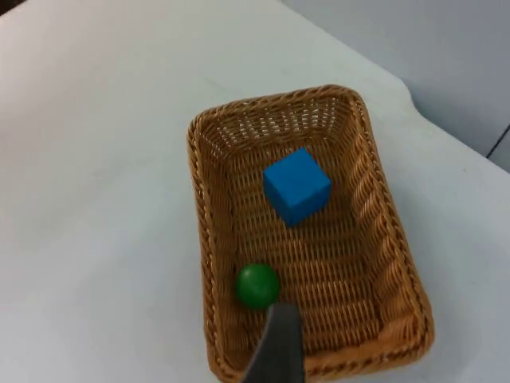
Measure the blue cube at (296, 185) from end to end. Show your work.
Physical span: about 6.7 cm
Endpoints: (279, 160), (314, 211)
Span in the image = sqrt((314 - 279)^2 + (211 - 160)^2) = 62 px
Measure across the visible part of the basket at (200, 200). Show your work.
Physical span: about 18.9 cm
Endpoints: (201, 255), (399, 220)
Span in the image = sqrt((399 - 201)^2 + (255 - 220)^2) = 201 px
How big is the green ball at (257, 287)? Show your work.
Physical span: about 4.4 cm
Endpoints: (257, 263), (257, 310)
Span in the image = 310 - 263 = 47 px
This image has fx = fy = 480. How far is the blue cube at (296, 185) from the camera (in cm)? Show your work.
Depth = focal length * physical span / span in the image = 480 * 6.7 / 62 = 51.9 cm
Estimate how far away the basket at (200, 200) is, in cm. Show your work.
Depth = focal length * physical span / span in the image = 480 * 18.9 / 201 = 45.1 cm
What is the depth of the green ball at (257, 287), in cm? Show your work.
Depth = focal length * physical span / span in the image = 480 * 4.4 / 47 = 44.9 cm
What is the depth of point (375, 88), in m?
0.619
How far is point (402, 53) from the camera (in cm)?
59.7
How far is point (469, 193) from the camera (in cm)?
54.6
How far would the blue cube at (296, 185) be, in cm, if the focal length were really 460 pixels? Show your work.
Depth = focal length * physical span / span in the image = 460 * 6.7 / 62 = 49.7 cm
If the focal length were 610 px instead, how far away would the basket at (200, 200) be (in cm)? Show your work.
Depth = focal length * physical span / span in the image = 610 * 18.9 / 201 = 57.4 cm
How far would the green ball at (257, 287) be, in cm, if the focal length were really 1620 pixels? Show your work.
Depth = focal length * physical span / span in the image = 1620 * 4.4 / 47 = 151.7 cm
